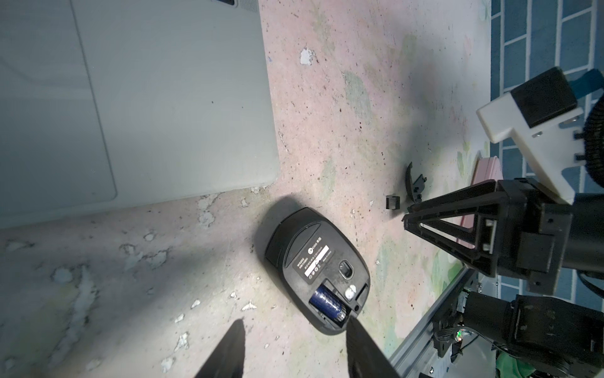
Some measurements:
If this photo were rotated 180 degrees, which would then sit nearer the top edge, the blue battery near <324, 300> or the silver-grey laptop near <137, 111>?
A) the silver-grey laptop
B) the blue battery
B
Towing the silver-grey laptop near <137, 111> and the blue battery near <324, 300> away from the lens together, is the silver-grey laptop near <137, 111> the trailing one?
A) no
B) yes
B
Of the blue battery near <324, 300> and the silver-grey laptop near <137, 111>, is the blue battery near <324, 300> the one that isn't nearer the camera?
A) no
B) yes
B
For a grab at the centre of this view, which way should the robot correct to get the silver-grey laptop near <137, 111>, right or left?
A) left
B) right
A
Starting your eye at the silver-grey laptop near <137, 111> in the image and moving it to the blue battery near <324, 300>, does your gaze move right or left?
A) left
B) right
B
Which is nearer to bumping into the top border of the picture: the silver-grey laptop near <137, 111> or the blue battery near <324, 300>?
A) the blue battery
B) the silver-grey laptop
B
